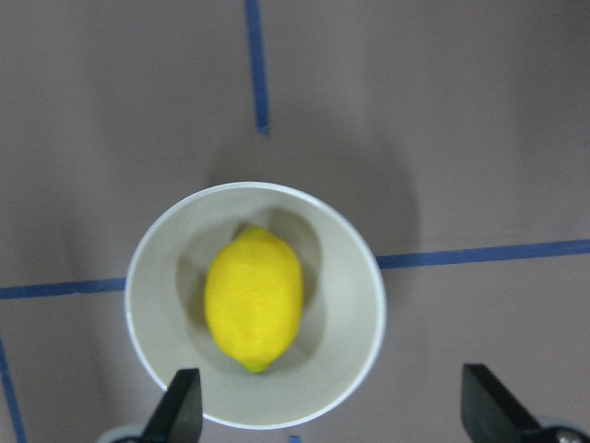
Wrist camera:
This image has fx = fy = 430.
**Question:** Could you check if the spot at pixel column 135, row 399 is closer to the camera than 20 cm?
**Answer:** no

**Question:** I need to know if the spot at pixel column 173, row 341 is closer than 19 cm to the camera.
**Answer:** no

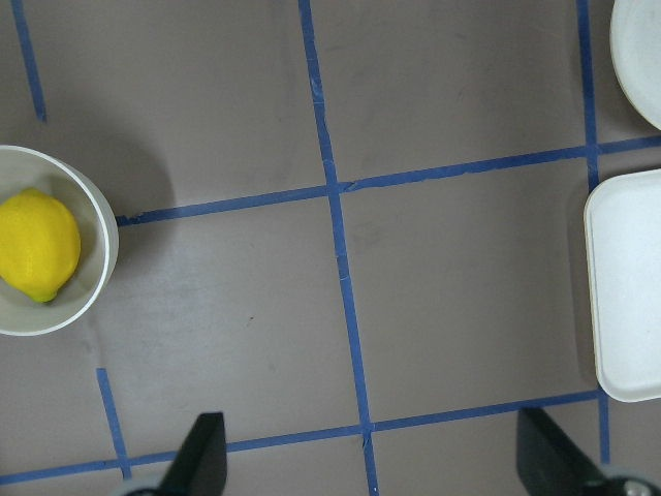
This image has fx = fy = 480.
**Question:** Could you check if the spot at pixel column 463, row 347 is closer to the camera than 88 cm?
**Answer:** yes

**Question:** I need to know if the spot at pixel column 590, row 98 is closer than 30 cm to the camera.
**Answer:** no

